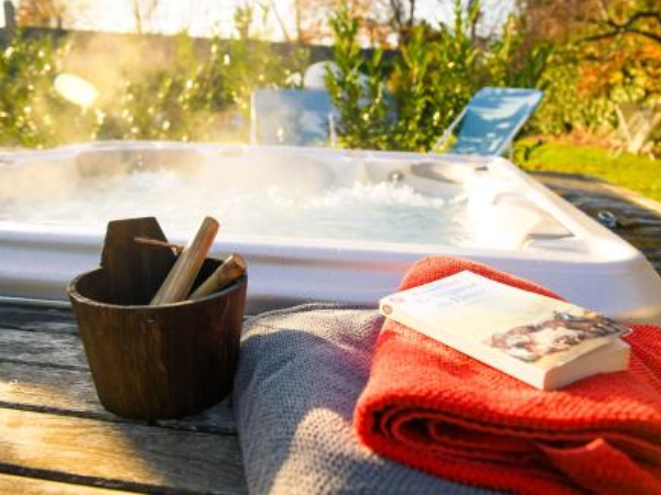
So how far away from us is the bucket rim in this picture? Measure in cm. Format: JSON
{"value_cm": 64.8}
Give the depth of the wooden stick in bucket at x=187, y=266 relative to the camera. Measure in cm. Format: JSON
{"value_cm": 72.4}
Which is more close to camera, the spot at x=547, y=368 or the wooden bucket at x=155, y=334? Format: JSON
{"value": "spot at x=547, y=368"}
